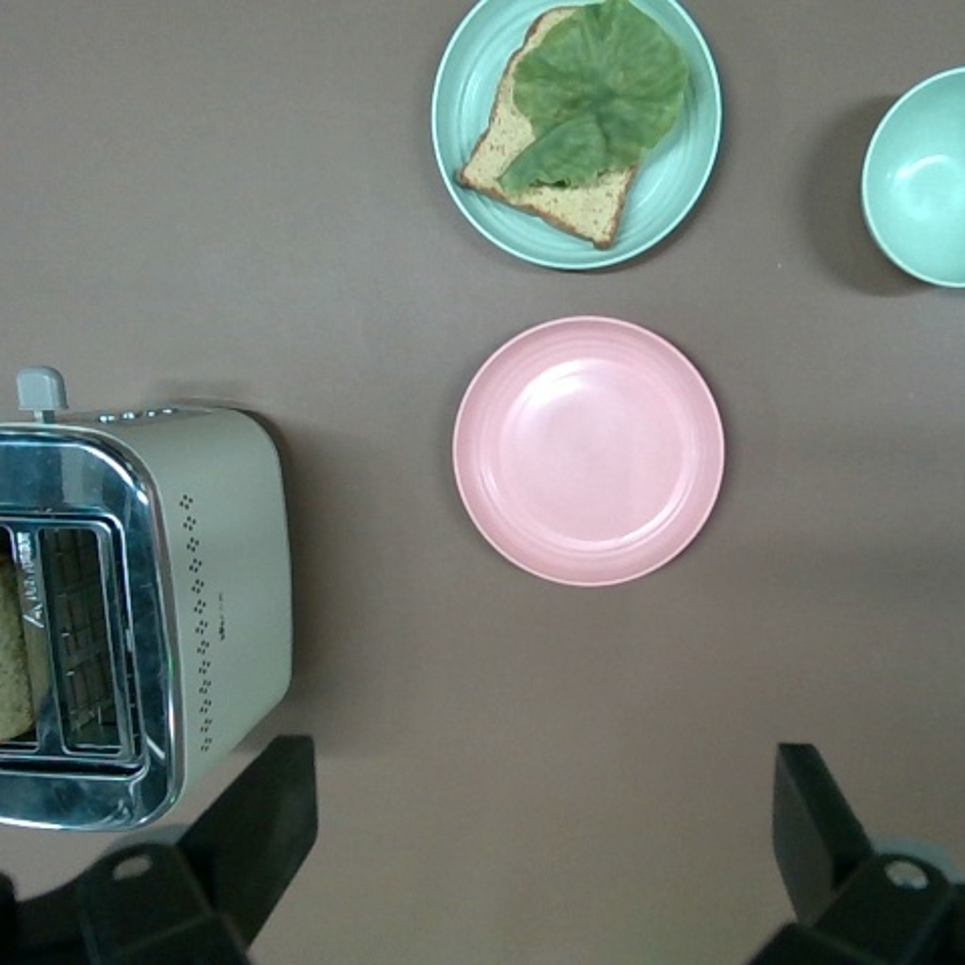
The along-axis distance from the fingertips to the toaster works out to 273 mm.
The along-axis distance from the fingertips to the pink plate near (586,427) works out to 431 mm.
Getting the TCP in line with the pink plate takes 2 mm to the right and 73 mm up.
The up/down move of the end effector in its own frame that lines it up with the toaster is 21 mm up.
